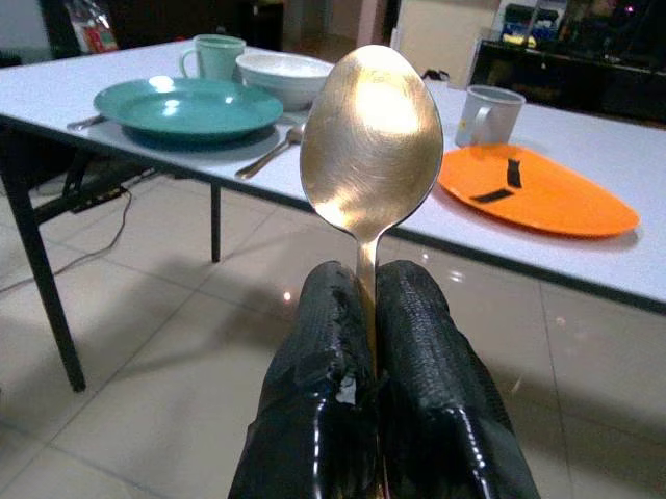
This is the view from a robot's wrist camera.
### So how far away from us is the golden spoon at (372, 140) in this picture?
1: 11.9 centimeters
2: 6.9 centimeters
1: 11.9 centimeters

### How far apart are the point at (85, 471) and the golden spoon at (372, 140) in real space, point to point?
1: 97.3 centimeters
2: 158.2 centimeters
1: 97.3 centimeters

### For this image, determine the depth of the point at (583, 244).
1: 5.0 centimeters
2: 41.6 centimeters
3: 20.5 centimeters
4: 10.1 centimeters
2: 41.6 centimeters

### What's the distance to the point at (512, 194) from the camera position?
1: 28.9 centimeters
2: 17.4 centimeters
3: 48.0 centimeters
3: 48.0 centimeters

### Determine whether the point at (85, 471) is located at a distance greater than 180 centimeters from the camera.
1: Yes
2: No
2: No

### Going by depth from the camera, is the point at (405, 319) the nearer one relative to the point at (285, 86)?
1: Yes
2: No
1: Yes

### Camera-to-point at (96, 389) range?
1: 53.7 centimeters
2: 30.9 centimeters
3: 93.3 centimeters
3: 93.3 centimeters

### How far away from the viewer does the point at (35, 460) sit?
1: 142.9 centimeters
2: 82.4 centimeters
2: 82.4 centimeters

